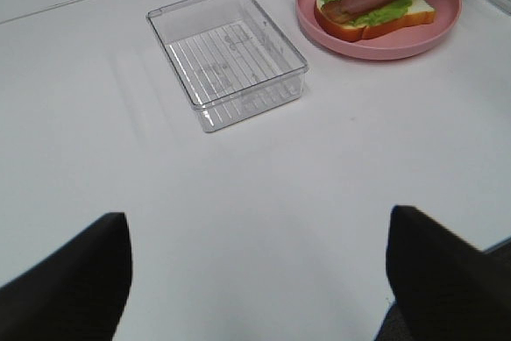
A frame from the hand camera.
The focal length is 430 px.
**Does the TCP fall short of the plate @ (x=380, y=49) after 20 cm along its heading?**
yes

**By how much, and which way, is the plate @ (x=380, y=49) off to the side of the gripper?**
right: 151 mm

